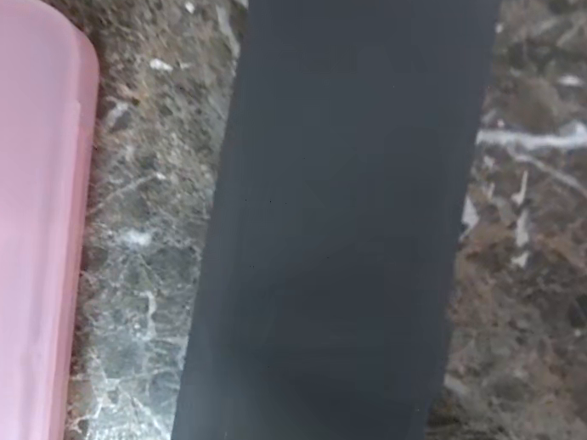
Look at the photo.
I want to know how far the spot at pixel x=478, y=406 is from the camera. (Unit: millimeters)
Estimated at 178 mm.
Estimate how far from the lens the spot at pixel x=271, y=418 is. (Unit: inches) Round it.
About 6 in.
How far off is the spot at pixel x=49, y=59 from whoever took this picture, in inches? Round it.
Depth: 7 in.
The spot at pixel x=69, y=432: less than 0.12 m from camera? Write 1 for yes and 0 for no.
0
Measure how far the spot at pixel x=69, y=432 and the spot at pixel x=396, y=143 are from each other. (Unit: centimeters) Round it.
That's roughly 14 cm.
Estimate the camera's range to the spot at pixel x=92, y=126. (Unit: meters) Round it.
Depth: 0.19 m.
